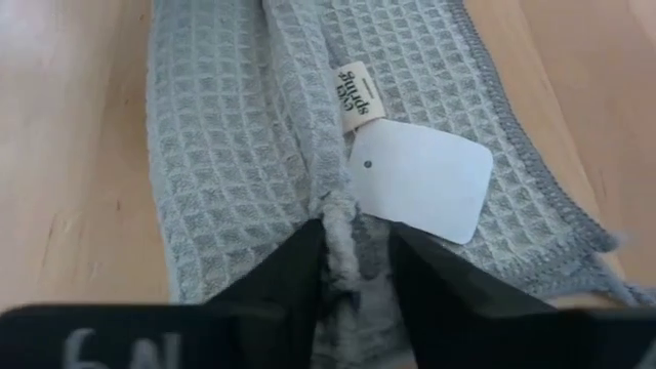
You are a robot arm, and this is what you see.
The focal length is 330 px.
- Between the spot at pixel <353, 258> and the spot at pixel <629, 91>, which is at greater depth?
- The spot at pixel <629, 91>.
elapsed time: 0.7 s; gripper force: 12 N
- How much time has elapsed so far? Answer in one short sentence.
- The elapsed time is 0.7 s.
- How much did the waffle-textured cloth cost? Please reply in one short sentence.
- I can't tell what the cloth cost from this photo.
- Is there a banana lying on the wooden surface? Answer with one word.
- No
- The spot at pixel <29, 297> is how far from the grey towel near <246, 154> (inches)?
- Approx. 3.4 inches.
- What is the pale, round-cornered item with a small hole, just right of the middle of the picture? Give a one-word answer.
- Tag
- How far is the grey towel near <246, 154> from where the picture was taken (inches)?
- Approx. 5.0 inches.
